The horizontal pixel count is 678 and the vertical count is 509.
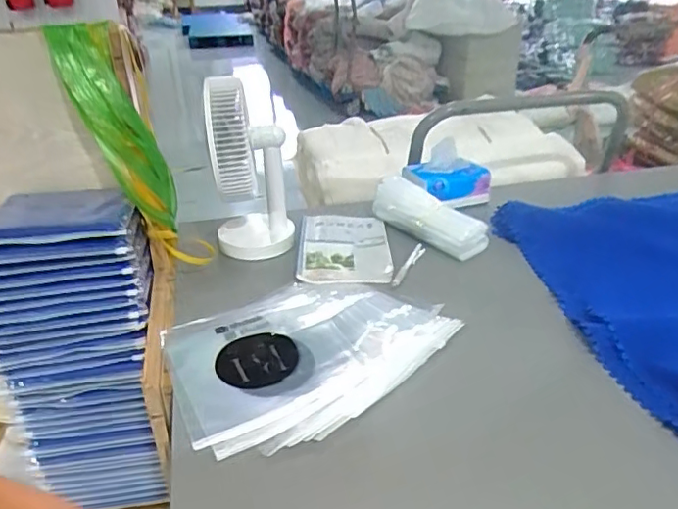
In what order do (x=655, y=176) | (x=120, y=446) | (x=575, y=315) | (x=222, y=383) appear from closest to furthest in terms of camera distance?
(x=222, y=383) → (x=575, y=315) → (x=120, y=446) → (x=655, y=176)

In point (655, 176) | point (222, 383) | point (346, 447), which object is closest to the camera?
point (346, 447)

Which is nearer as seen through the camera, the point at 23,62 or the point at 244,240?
the point at 23,62

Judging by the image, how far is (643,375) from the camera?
0.624m

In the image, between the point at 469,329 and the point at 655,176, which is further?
the point at 655,176

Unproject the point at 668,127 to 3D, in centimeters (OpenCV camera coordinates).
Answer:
(93.4, -36.1, 161.1)

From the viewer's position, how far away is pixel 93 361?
0.737 m

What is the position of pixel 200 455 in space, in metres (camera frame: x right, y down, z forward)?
(-0.137, 0.198, 0.566)

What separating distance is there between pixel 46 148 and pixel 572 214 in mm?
809

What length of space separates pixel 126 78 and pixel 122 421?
45.3 centimetres

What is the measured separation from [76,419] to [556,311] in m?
0.651

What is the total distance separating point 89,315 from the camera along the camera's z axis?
706 mm

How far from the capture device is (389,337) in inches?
26.61

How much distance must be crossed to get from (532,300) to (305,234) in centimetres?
37.4

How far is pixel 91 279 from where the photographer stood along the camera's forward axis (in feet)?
2.243

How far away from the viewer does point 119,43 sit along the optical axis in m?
0.656

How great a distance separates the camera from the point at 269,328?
72.6 centimetres

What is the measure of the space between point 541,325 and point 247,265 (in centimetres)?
44.0

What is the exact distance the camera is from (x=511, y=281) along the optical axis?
0.801 meters

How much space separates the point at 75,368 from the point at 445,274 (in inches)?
20.20

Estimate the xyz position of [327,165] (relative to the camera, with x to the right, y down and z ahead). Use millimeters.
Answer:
(-30, -234, 1503)

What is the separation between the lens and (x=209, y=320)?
74.3 cm

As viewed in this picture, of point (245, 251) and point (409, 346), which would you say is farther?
point (245, 251)
